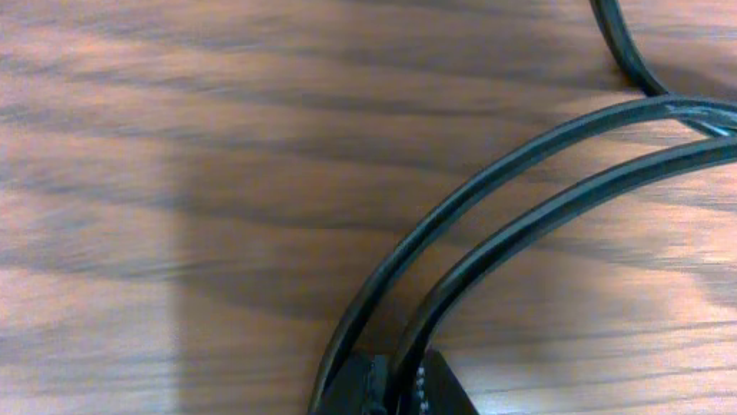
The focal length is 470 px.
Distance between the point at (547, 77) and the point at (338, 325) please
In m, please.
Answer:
approximately 0.068 m
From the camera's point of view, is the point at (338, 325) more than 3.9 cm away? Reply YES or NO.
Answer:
YES
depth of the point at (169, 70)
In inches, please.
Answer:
approximately 3.8 in
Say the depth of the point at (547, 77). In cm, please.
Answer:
approximately 9.7 cm
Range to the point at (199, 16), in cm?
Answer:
approximately 9.5 cm
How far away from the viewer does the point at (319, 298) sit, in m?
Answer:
approximately 0.097 m
